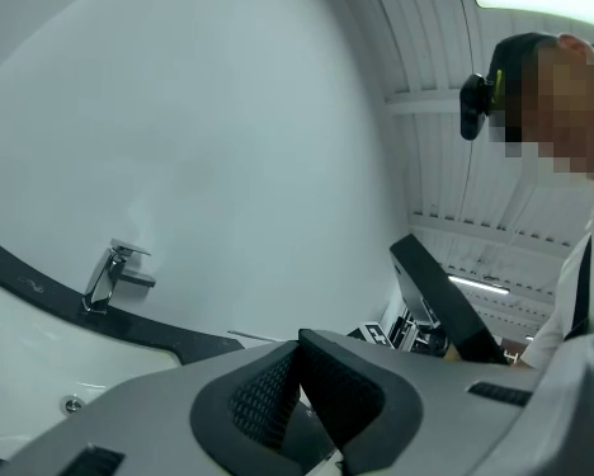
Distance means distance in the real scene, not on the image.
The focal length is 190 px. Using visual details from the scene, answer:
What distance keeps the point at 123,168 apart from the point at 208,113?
0.27 metres

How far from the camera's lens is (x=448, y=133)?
1331 millimetres

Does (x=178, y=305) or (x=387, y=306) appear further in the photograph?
(x=387, y=306)

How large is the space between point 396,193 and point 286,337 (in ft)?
5.82

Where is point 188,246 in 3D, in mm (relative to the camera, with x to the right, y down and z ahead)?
(-308, 25, 502)

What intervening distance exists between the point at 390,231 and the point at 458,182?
959mm

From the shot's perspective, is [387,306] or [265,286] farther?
[387,306]

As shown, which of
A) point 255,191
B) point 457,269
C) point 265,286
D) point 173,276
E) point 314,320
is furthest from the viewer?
point 457,269

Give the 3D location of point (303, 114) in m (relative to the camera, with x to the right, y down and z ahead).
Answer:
(0.029, -0.516, 0.722)

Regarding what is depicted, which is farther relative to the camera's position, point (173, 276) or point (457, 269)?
point (457, 269)

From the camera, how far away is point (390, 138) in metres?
1.51

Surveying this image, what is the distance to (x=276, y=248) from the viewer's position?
29.73 inches

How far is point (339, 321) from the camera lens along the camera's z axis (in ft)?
4.57

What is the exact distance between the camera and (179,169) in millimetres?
441

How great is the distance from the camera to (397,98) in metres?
1.26

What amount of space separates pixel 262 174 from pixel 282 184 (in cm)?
10.2

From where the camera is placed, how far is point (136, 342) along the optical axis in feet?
1.05

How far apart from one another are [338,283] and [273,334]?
56.5cm

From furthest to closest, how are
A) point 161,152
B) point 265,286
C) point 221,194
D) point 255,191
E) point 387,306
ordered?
point 387,306, point 265,286, point 255,191, point 221,194, point 161,152

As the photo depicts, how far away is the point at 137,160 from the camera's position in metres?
0.36

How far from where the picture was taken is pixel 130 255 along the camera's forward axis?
0.34 meters

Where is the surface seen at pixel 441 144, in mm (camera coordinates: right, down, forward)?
(1366, -896, 1460)

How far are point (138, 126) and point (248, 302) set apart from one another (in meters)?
0.65
